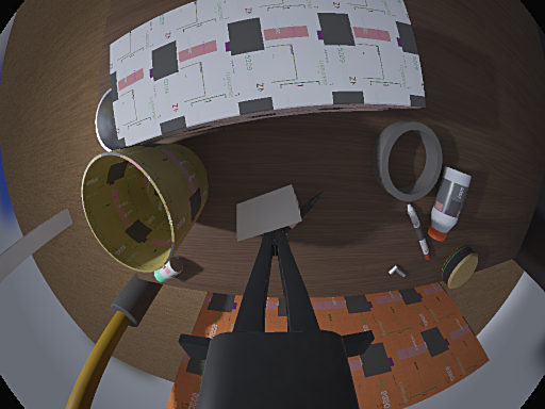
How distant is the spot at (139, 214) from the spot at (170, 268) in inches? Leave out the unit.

3.6

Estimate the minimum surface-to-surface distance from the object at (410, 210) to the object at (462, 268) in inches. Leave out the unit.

2.4

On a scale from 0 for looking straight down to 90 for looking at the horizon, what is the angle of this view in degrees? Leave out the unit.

23

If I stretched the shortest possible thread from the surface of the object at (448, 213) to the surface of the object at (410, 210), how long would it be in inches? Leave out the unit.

0.3

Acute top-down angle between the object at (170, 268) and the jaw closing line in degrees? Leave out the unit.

35

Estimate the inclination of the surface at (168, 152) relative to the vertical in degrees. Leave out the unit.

4

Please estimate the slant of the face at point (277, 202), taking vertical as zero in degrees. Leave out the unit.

27

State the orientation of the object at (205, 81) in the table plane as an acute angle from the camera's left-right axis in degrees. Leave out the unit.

8

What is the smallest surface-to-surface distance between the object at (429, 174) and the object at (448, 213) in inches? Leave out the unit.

0.7

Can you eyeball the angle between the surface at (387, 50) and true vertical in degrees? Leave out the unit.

90

